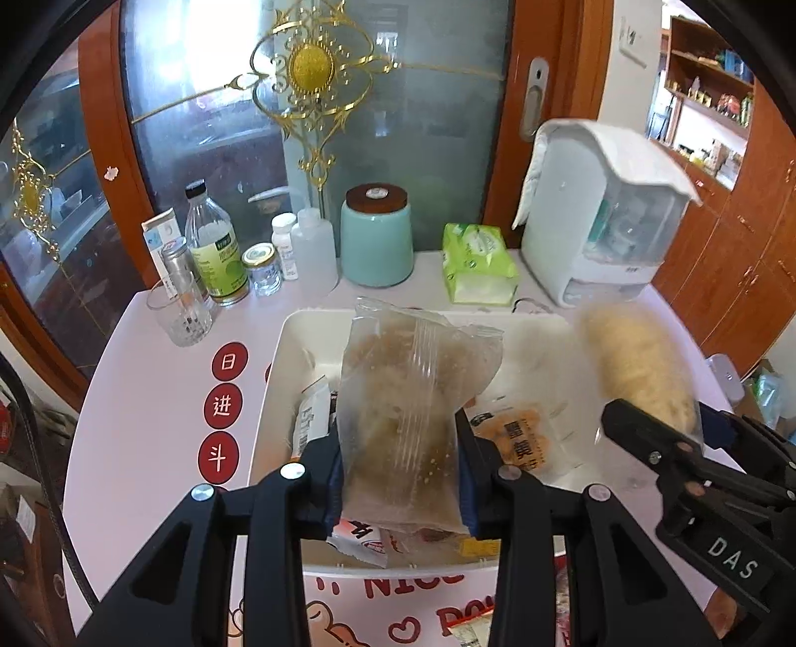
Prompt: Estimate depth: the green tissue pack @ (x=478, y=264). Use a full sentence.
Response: The range from the camera to the green tissue pack @ (x=478, y=264) is 40 cm.

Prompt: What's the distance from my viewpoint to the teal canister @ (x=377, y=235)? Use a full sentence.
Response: The estimated depth of the teal canister @ (x=377, y=235) from the camera is 39 cm.

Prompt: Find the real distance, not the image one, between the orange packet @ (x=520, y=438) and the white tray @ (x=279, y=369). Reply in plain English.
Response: Straight-line distance, the orange packet @ (x=520, y=438) to the white tray @ (x=279, y=369): 24 cm.

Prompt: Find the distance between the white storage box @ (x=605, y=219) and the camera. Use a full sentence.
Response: The range from the camera to the white storage box @ (x=605, y=219) is 33 cm.

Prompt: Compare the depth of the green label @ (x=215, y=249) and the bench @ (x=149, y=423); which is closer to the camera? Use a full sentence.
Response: Measured from the camera, the closer of the green label @ (x=215, y=249) and the bench @ (x=149, y=423) is the bench.

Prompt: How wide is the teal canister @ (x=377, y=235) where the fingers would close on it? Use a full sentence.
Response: For the teal canister @ (x=377, y=235), the width is 10 cm.

